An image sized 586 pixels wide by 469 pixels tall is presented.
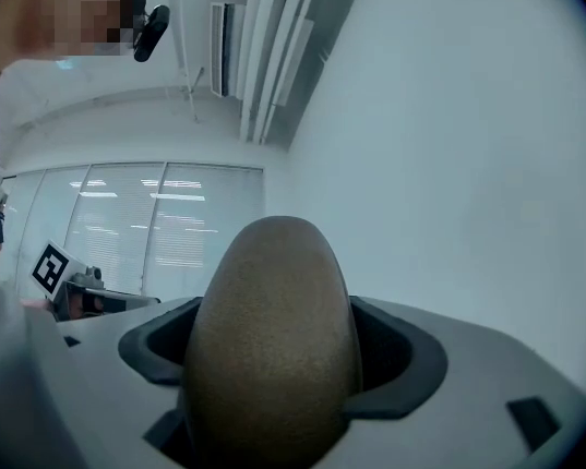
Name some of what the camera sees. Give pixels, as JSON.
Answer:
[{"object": "case", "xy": [268, 350]}]

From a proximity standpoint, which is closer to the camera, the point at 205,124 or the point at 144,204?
the point at 144,204

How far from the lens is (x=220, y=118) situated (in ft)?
5.62

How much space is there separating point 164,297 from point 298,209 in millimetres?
1392

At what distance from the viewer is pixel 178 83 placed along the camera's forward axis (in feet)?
4.05

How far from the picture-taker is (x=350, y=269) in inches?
30.26

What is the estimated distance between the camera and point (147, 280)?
3.590 ft

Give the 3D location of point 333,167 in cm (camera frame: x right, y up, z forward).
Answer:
(24.5, 39.4, 92.2)

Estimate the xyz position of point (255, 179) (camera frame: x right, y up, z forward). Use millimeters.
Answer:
(-392, 586, 1657)

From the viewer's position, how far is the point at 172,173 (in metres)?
1.37

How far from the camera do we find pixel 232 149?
5.426 feet

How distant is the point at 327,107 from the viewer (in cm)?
93.1

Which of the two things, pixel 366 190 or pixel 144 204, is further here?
pixel 144 204

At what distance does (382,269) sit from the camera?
592 millimetres

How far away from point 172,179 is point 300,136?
136.7 cm

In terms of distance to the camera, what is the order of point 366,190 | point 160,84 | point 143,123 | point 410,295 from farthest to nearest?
point 143,123, point 160,84, point 366,190, point 410,295

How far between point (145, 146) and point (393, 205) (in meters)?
2.36

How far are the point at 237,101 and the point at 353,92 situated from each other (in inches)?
78.49
